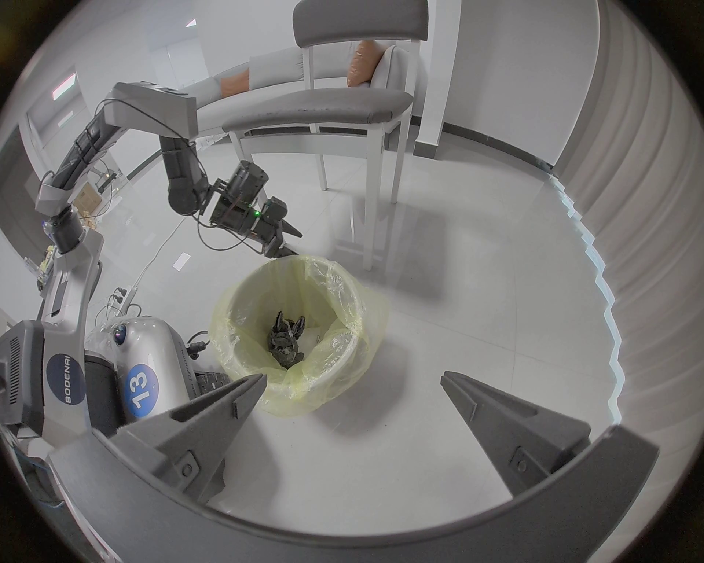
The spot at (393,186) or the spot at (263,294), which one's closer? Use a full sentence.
When the spot at (263,294) and the spot at (393,186) are compared by distance to the camera, the closer is the spot at (263,294).

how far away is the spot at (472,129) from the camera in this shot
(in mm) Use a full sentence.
The spot at (472,129) lies at roughly 1200 mm from the camera.

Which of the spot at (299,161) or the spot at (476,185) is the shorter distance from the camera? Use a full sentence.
Between the spot at (299,161) and the spot at (476,185), the one that comes first in depth is the spot at (476,185).

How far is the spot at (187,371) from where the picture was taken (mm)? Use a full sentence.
The spot at (187,371) has a depth from the camera of 279 mm.

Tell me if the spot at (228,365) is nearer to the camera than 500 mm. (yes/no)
Yes

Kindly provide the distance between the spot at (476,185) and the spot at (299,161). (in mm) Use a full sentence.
The actual distance between the spot at (476,185) and the spot at (299,161) is close to 1048 mm.

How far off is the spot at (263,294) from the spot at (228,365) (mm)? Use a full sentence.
The estimated distance from the spot at (263,294) to the spot at (228,365) is 146 mm.

